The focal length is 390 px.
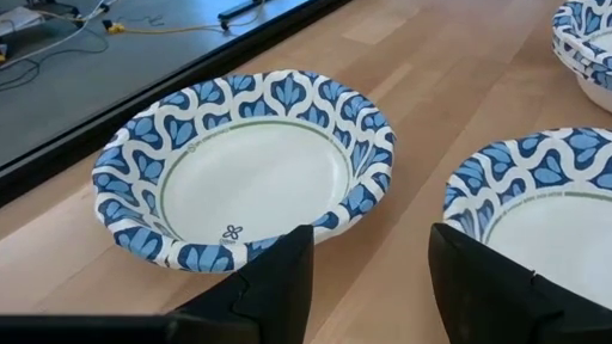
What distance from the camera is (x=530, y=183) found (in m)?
0.22

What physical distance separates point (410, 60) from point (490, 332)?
0.35m

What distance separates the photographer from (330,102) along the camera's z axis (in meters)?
0.28

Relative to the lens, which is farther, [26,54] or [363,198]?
[26,54]

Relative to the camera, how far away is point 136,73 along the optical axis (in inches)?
72.60

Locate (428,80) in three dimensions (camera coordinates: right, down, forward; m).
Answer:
(0.113, -0.084, 0.349)

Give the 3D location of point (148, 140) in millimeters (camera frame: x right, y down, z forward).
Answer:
(-106, -21, 271)

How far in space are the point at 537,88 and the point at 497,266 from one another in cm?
31.0

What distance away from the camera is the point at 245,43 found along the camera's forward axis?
16.46 inches

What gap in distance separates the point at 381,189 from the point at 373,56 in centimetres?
22.6

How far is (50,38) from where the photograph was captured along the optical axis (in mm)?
2216

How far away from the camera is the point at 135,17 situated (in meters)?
2.25

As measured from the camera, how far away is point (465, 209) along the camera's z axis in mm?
190

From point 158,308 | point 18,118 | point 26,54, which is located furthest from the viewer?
point 26,54

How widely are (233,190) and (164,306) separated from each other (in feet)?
0.28

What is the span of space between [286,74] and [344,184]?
0.330 feet

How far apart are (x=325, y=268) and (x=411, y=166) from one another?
0.10m

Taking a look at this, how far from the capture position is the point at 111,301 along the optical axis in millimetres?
218

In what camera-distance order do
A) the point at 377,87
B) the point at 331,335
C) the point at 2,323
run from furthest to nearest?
the point at 377,87 → the point at 331,335 → the point at 2,323

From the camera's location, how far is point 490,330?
0.226 feet

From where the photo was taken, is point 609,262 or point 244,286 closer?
point 244,286

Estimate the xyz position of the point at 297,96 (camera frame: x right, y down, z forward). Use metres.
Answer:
(-0.006, -0.058, 0.296)

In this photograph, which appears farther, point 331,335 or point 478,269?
point 331,335
